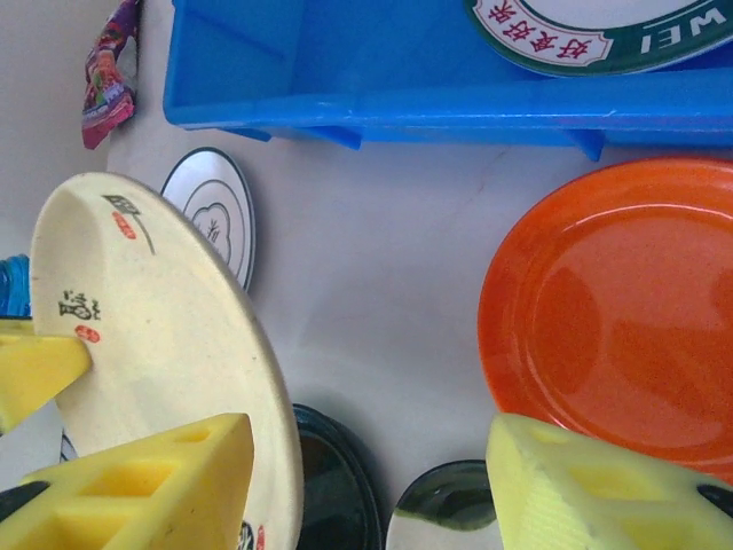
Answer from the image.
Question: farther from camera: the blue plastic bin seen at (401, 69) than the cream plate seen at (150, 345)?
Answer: yep

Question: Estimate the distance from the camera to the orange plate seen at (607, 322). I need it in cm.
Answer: 20.6 centimeters

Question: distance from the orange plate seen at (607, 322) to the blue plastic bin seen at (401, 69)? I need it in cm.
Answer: 19.3 centimeters

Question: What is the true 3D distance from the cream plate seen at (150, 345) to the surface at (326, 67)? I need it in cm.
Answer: 24.3 centimeters

